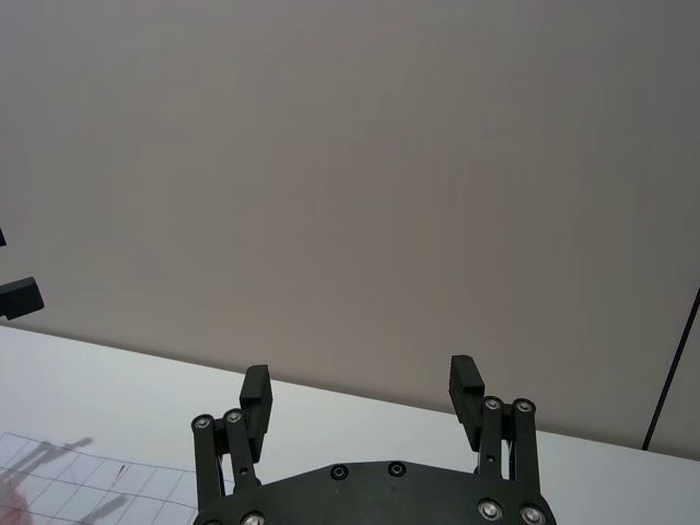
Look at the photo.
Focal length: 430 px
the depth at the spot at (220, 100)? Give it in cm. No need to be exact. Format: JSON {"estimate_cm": 40}
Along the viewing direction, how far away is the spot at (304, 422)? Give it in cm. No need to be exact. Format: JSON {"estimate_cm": 42}
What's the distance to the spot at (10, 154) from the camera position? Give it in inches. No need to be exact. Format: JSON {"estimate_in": 18}
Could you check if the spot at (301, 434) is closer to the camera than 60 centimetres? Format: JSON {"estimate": true}
